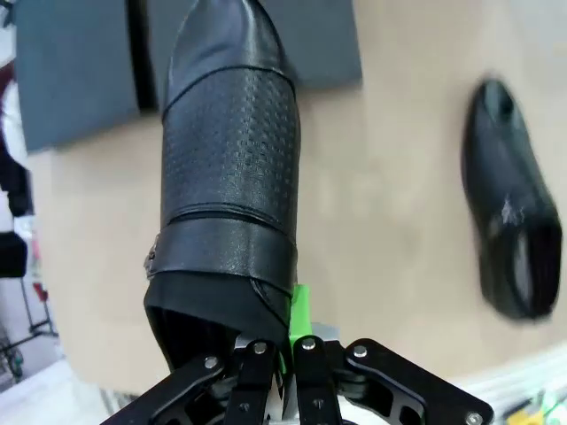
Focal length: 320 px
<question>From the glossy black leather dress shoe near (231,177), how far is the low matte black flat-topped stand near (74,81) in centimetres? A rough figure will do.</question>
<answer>33 cm</answer>
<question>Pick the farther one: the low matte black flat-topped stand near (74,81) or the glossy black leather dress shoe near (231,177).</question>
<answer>the low matte black flat-topped stand</answer>
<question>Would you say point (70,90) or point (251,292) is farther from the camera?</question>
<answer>point (70,90)</answer>
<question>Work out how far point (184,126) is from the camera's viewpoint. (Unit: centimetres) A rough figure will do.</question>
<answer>14 cm</answer>
